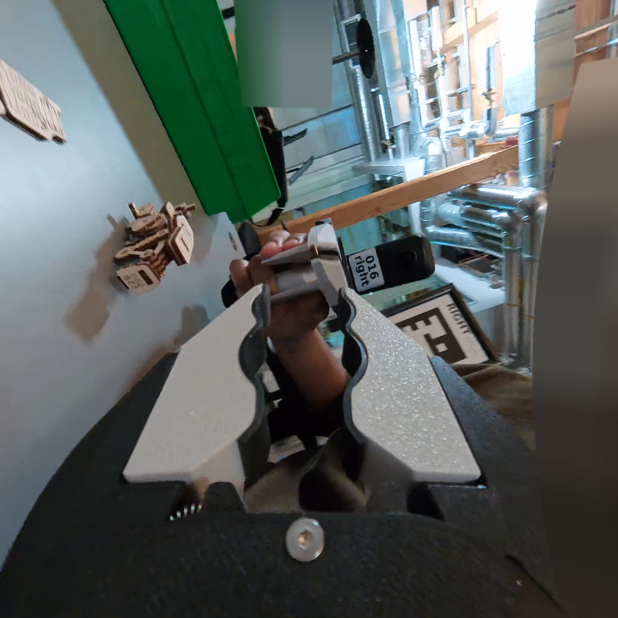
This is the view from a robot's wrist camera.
I'd like the distance from the camera to the spot at x=239, y=476. Answer: ~6.9 cm.
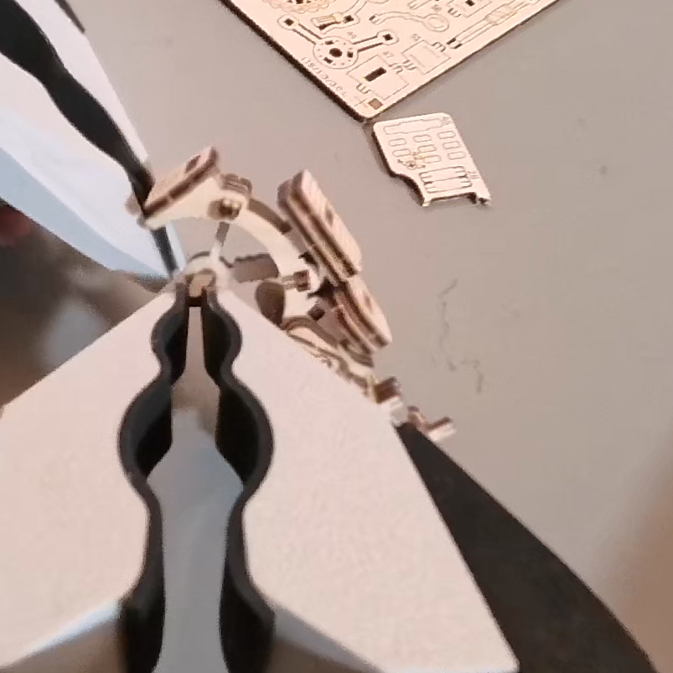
I'd like the distance from the camera to the spot at x=73, y=435. Answer: ~8.6 cm.
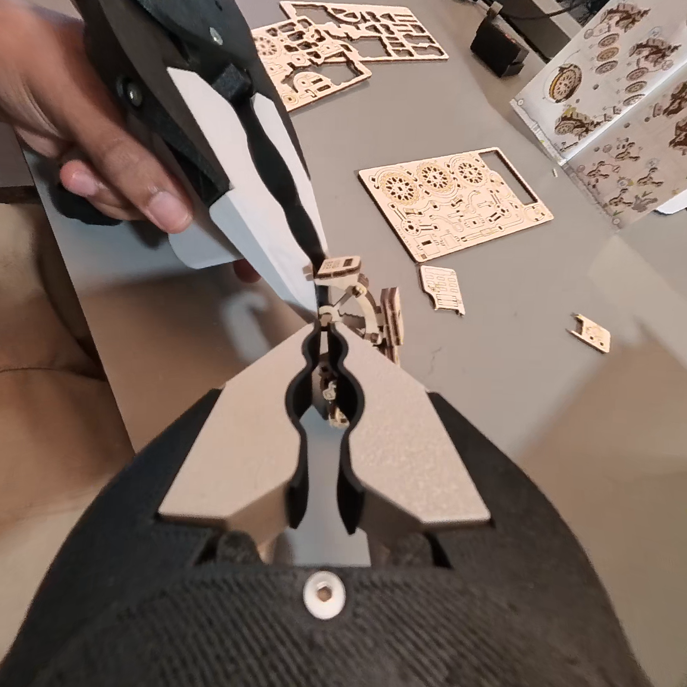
I'd like the distance from the camera to the spot at x=593, y=381. Answer: ~25.8 cm.
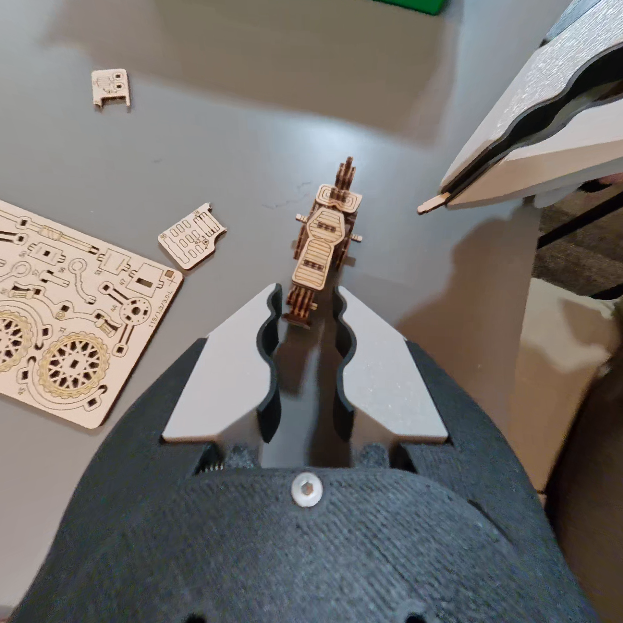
I'd like the distance from the camera to the spot at x=170, y=444. Answer: ~6.2 cm.
